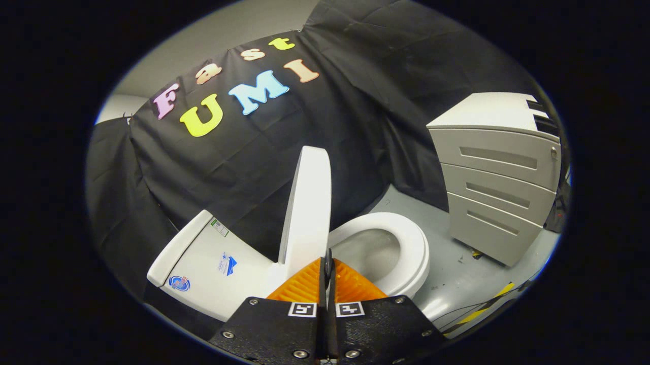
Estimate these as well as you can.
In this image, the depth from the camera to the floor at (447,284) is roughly 0.407m.
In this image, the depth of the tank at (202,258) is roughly 0.259m.
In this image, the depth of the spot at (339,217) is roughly 1.164m.
